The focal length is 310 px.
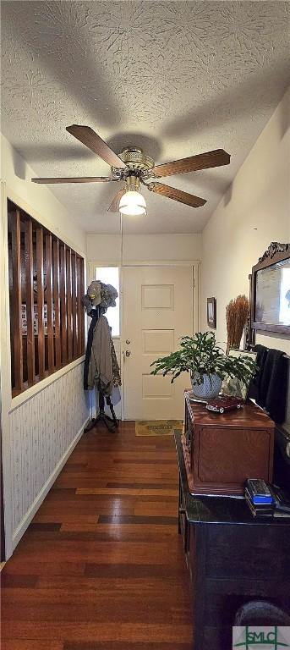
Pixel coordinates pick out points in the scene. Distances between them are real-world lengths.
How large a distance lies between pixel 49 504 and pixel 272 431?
5.92 ft

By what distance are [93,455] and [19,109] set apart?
2.71 m

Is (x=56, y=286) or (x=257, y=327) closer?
(x=257, y=327)

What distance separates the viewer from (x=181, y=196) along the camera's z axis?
1880mm

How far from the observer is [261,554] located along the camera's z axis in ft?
3.46

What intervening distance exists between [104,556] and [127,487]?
2.16ft

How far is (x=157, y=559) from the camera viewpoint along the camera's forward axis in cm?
169

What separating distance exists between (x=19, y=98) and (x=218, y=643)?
7.59ft

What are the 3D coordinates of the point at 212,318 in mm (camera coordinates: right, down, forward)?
(645, -60, 2930)

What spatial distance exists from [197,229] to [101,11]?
272 cm

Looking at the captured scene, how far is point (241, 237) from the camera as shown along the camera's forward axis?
201 cm

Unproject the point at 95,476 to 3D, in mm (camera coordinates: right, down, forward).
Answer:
(-416, 1259, 2562)

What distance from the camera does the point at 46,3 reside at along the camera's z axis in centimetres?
96

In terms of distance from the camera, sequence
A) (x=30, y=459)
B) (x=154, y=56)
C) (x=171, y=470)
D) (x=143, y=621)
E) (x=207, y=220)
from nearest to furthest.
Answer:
1. (x=154, y=56)
2. (x=143, y=621)
3. (x=30, y=459)
4. (x=171, y=470)
5. (x=207, y=220)

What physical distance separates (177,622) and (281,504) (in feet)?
2.71

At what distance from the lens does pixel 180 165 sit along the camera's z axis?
1496mm

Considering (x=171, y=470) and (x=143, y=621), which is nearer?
(x=143, y=621)

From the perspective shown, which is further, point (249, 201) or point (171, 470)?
point (171, 470)

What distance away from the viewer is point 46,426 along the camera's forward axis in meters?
2.30

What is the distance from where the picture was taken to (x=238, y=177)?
2041mm

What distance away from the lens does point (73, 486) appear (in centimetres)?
241

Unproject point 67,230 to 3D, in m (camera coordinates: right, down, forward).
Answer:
(-0.74, -0.90, 2.92)

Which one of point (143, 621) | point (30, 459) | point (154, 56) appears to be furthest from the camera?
point (30, 459)
